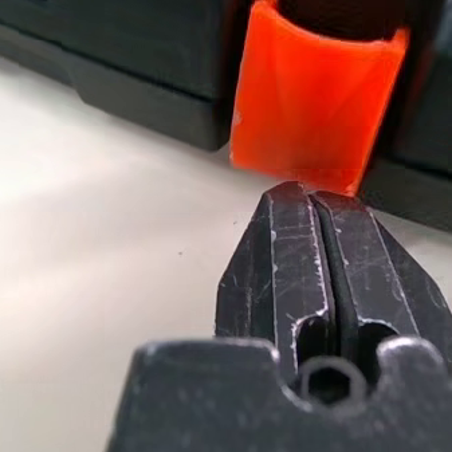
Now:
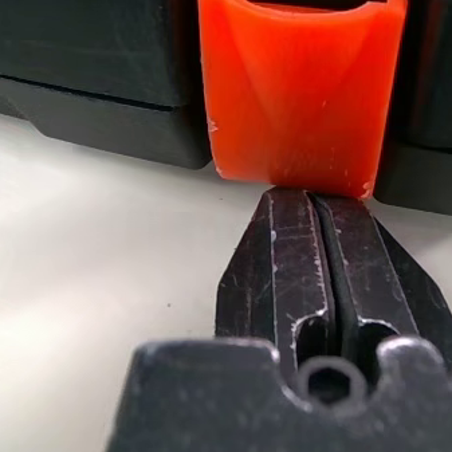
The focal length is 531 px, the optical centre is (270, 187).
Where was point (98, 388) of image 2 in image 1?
[105, 320]
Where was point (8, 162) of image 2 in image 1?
[46, 121]
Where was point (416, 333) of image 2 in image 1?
on the gripper
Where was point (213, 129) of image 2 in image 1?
[237, 122]
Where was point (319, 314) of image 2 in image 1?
on the gripper
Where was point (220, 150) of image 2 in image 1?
[238, 140]
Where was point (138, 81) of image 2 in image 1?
[185, 73]
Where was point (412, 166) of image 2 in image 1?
[390, 176]
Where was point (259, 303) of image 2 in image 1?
on the gripper
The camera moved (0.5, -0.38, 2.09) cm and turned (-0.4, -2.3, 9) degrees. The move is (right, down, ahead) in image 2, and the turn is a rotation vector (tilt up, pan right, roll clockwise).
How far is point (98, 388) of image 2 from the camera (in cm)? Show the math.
In image 1: (105, 320)
Lens distortion: small
Corrected for the turn = (105, 320) rotated by (0.4, 2.3, -9) degrees = (150, 337)
Disparity in x = 150 - 98 = 52 px
Pixels from centre = 150 - 270 = -120 px
Depth = (focal length · move right - pixels from centre · move ahead) / disparity = (531 · 0.5 - (-120) · 2.09) / 52 = (265.5 - (-250.8)) / 52 = 516.3 / 52 = 9.9 cm
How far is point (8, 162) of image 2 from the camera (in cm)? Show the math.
In image 1: (46, 121)
Lens distortion: small
Corrected for the turn = (46, 121) rotated by (0.4, 2.3, -9) degrees = (63, 152)
Disparity in x = 63 - 8 = 55 px
Pixels from centre = 63 - 270 = -207 px
Depth = (focal length · move right - pixels from centre · move ahead) / disparity = (531 · 0.5 - (-207) · 2.09) / 55 = (265.5 - (-432.63)) / 55 = 698.13 / 55 = 12.7 cm
